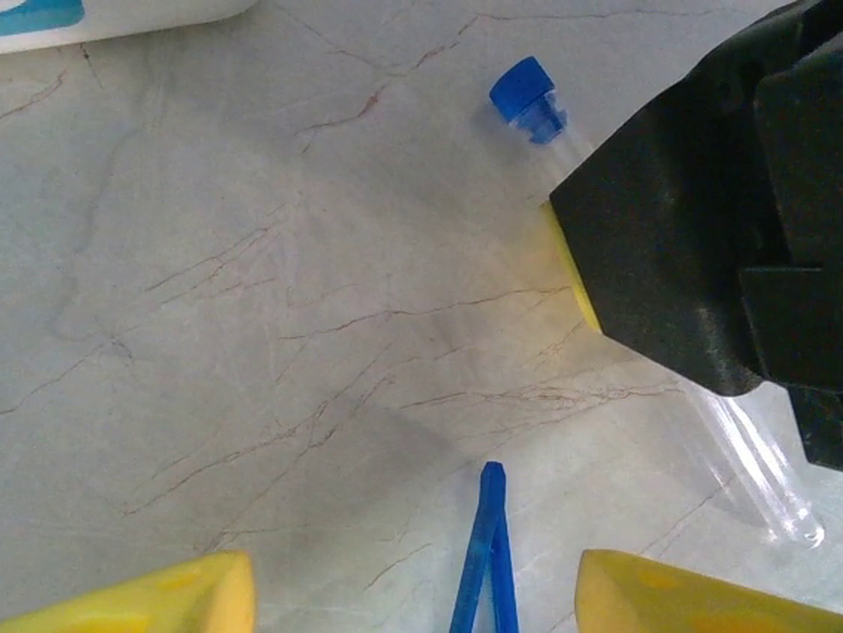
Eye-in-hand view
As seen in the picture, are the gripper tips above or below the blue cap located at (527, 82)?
below
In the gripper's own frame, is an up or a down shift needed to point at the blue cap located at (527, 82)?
up
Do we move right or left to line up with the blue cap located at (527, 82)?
right
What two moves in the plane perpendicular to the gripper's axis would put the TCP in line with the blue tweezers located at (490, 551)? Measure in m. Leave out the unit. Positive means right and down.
[0.019, 0.034]
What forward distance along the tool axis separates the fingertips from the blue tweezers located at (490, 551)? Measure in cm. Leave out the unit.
4.2
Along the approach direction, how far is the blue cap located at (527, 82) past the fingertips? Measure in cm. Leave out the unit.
9.9
